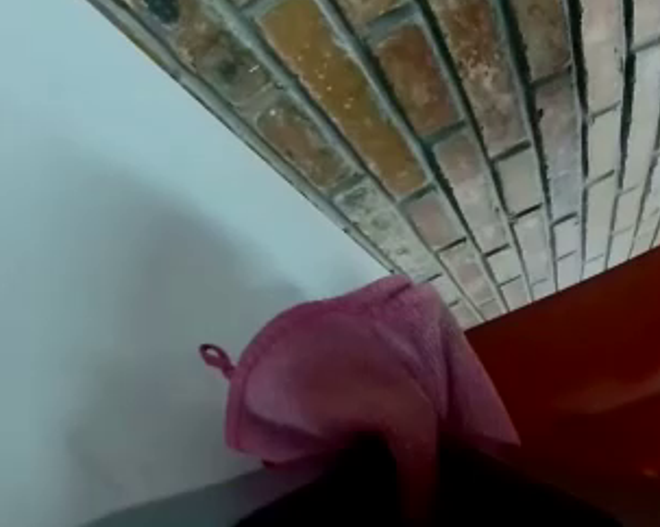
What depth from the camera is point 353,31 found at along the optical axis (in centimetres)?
21.8

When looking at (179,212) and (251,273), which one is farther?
(251,273)

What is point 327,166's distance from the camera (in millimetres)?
320

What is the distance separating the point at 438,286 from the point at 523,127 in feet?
1.002

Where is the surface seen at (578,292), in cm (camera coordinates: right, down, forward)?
(10.0, 1.2, 10.9)

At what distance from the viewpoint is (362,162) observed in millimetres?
318

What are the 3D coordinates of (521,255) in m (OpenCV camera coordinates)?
(0.306, -0.015, 0.470)

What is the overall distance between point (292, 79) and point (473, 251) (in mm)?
340

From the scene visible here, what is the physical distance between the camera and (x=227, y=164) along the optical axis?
0.857 feet

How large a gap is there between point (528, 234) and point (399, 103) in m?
0.297

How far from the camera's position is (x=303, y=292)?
278 mm

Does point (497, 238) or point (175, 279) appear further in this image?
point (497, 238)

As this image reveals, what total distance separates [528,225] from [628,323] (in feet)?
1.187

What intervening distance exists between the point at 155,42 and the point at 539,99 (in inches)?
12.96

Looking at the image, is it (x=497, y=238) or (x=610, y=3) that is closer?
(x=610, y=3)

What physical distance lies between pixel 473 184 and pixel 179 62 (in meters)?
0.307

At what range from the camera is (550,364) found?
109mm

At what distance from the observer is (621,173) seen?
1.067 feet

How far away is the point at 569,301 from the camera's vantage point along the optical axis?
110mm

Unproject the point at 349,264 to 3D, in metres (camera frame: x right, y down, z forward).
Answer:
(0.022, 0.001, 0.379)

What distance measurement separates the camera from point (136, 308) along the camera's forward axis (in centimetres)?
15.3
